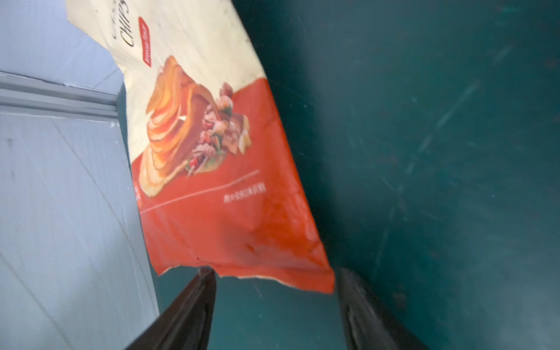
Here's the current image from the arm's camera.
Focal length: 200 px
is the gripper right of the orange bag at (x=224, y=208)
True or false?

true

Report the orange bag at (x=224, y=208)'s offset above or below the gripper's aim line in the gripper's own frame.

up 2.2 cm

